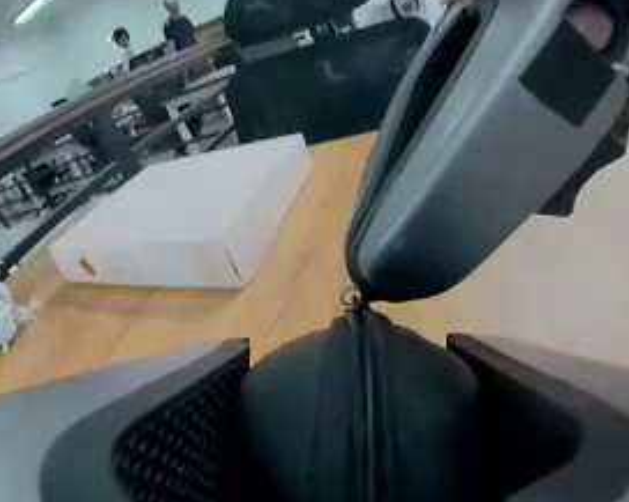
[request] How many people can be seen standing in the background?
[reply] Two people
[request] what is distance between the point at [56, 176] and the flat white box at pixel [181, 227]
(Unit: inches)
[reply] 164.2
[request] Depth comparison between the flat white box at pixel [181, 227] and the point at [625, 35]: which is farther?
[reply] flat white box at pixel [181, 227]
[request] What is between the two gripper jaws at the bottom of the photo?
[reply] A rounded black item with a zipper-like strip running down its middle.
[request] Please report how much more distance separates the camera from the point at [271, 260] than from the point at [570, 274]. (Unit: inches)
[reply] 5.5
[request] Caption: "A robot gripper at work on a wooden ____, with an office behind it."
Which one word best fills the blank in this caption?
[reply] Table
